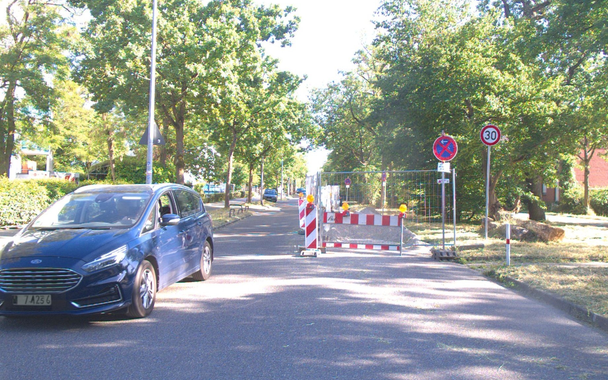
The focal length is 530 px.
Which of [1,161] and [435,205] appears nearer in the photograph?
[1,161]

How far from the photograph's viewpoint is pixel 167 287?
7.40 metres

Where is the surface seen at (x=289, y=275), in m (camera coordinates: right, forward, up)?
(-0.27, 9.85, -1.50)

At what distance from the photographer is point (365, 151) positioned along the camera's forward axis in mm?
61690

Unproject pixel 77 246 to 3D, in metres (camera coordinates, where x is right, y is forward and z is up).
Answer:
(-2.75, 6.52, -0.66)

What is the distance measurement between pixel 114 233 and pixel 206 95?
15455mm

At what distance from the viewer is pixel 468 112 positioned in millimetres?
21977

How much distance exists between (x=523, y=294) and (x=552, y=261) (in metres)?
4.39

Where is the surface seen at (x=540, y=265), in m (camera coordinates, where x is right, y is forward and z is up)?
(4.52, 10.11, -1.37)

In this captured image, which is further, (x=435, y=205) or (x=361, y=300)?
(x=435, y=205)

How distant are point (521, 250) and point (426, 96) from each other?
30.2 feet

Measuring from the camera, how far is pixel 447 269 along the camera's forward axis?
11.0m

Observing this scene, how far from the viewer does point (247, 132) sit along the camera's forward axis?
37455 mm

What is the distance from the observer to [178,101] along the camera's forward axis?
22329 millimetres

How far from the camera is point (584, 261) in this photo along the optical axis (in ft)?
39.9

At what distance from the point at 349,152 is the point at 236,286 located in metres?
54.8

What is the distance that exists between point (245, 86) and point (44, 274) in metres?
16.9

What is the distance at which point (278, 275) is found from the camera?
9882 mm

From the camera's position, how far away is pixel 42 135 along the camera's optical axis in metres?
28.0

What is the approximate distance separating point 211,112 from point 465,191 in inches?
500

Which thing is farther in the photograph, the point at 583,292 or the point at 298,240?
the point at 298,240

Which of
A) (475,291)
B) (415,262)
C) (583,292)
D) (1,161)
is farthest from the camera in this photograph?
(1,161)

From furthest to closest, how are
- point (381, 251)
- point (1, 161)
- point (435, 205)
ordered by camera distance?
1. point (435, 205)
2. point (1, 161)
3. point (381, 251)
